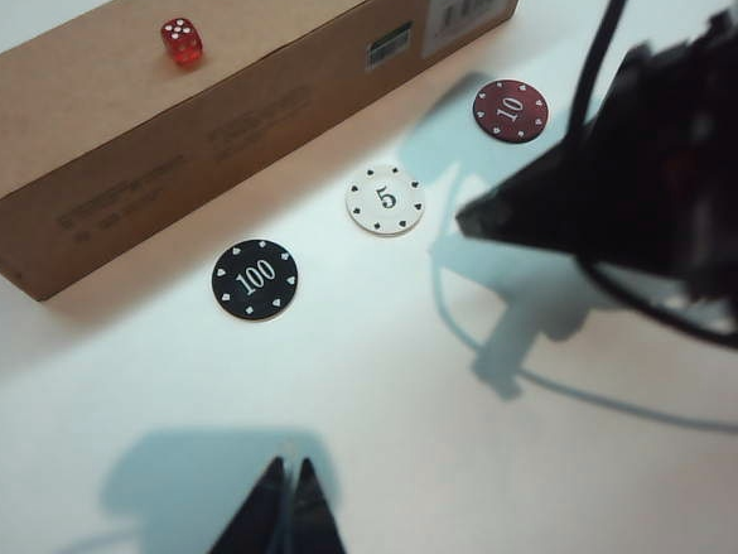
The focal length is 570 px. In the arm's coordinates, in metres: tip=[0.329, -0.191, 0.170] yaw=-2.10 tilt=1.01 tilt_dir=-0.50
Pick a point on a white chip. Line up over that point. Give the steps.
White chip: at (384, 200)
Spot straight below the gripper: (330, 532)
Offset right in the image ~ 0.021 m
Offset up in the image ~ 0.144 m
Image right, in the arm's axes = (cos(yaw), sin(yaw)) = (cos(-2.10), sin(-2.10)) = (-0.505, -0.863)
Image up, in the arm's axes = (-sin(yaw), cos(yaw)) = (0.863, -0.505)
Move = offset right * image right + offset up * image up = 0.021 * (-0.505, -0.863) + 0.144 * (0.863, -0.505) = (0.114, -0.091) m
New position = tip + move = (0.329, -0.191) + (0.114, -0.091) = (0.443, -0.282) m
Distance to move = sqrt(0.114**2 + (-0.091)**2) = 0.146 m
Lined up before the move (within 0.02 m)? 0.146 >= 0.02, so no
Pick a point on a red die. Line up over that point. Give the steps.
Red die: at (182, 41)
Spot straight below the gripper: (330, 532)
Offset right in the image ~ -0.057 m
Offset up in the image ~ 0.160 m
Image right, in the arm's axes = (cos(yaw), sin(yaw)) = (cos(-2.10), sin(-2.10)) = (-0.505, -0.863)
Image up, in the arm's axes = (-sin(yaw), cos(yaw)) = (0.863, -0.505)
Move = offset right * image right + offset up * image up = -0.057 * (-0.505, -0.863) + 0.160 * (0.863, -0.505) = (0.167, -0.032) m
New position = tip + move = (0.329, -0.191) + (0.167, -0.032) = (0.496, -0.223) m
Distance to move = sqrt(0.167**2 + (-0.032)**2) = 0.170 m
Lined up before the move (within 0.02 m)? 0.170 >= 0.02, so no
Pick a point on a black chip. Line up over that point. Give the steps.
Black chip: at (256, 279)
Spot straight below the gripper: (330, 532)
Offset right in the image ~ -0.037 m
Offset up in the image ~ 0.100 m
Image right, in the arm's axes = (cos(yaw), sin(yaw)) = (cos(-2.10), sin(-2.10)) = (-0.505, -0.863)
Image up, in the arm's axes = (-sin(yaw), cos(yaw)) = (0.863, -0.505)
Move = offset right * image right + offset up * image up = -0.037 * (-0.505, -0.863) + 0.100 * (0.863, -0.505) = (0.105, -0.019) m
New position = tip + move = (0.329, -0.191) + (0.105, -0.019) = (0.434, -0.210) m
Distance to move = sqrt(0.105**2 + (-0.019)**2) = 0.107 m
Lined up before the move (within 0.02 m)? 0.107 >= 0.02, so no
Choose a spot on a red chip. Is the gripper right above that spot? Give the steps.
Red chip: at (509, 110)
Spot straight below the gripper: (330, 532)
Offset right in the image ~ 0.087 m
Offset up in the image ~ 0.200 m
Image right, in the arm's axes = (cos(yaw), sin(yaw)) = (cos(-2.10), sin(-2.10)) = (-0.505, -0.863)
Image up, in the arm's axes = (-sin(yaw), cos(yaw)) = (0.863, -0.505)
Move = offset right * image right + offset up * image up = 0.087 * (-0.505, -0.863) + 0.200 * (0.863, -0.505) = (0.129, -0.176) m
New position = tip + move = (0.329, -0.191) + (0.129, -0.176) = (0.458, -0.367) m
Distance to move = sqrt(0.129**2 + (-0.176)**2) = 0.218 m
Lined up (within 0.02 m)? 0.218 >= 0.02, so no
